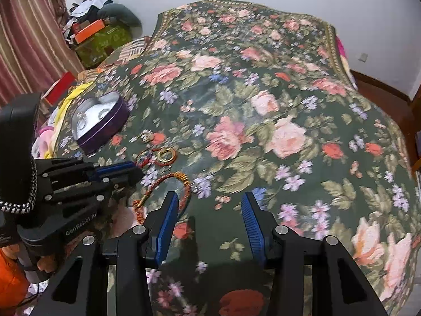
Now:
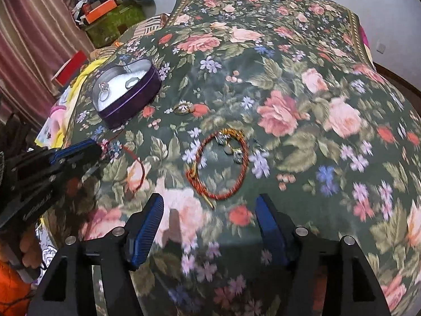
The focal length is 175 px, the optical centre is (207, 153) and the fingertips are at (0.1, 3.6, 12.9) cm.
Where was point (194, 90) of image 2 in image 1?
[154, 120]
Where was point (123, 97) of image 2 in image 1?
[95, 127]
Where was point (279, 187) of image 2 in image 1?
[215, 208]
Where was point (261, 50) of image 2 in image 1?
[215, 77]
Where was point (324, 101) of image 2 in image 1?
[270, 123]
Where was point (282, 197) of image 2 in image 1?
[216, 216]
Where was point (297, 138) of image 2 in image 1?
[238, 161]
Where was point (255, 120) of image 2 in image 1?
[204, 145]
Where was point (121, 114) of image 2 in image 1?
[94, 142]
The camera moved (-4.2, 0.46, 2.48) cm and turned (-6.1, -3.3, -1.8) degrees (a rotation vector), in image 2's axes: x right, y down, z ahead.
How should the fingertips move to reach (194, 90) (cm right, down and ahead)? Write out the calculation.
Same point in image 1: (154, 120)
Lens distortion: too large to triangulate
Depth by eye: about 20.1 cm
Right of the camera: about -1.6 cm
Down from the camera: about -7.6 cm
Offset = (right, down, depth) - fingertips = (-1.6, -7.6, 20.1) - (0.1, 3.6, 12.9) = (-1.7, -11.2, 7.2) cm
Would the fingertips close on that exact spot? no
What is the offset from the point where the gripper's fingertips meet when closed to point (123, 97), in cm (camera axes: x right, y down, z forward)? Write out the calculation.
Same point in image 1: (95, 127)
Lens distortion: too large to triangulate
Depth by eye: about 17.8 cm
Right of the camera: about -9.8 cm
Down from the camera: about -6.6 cm
Offset = (right, down, depth) - fingertips = (-9.8, -6.6, 17.8) - (0.1, 3.6, 12.9) = (-9.9, -10.2, 4.9) cm
Would the fingertips close on that exact spot? no
